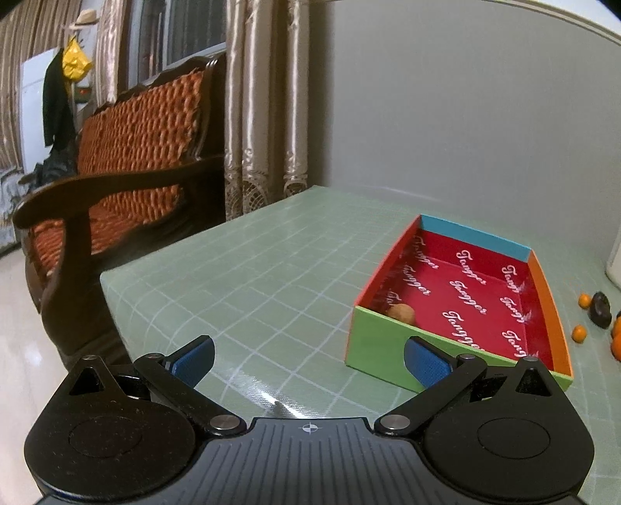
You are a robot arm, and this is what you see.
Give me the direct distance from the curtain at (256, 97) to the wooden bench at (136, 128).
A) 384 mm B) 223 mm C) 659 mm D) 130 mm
C) 659 mm
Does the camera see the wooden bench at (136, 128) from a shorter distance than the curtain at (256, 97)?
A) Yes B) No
B) No
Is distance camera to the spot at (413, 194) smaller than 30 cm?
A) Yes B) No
B) No
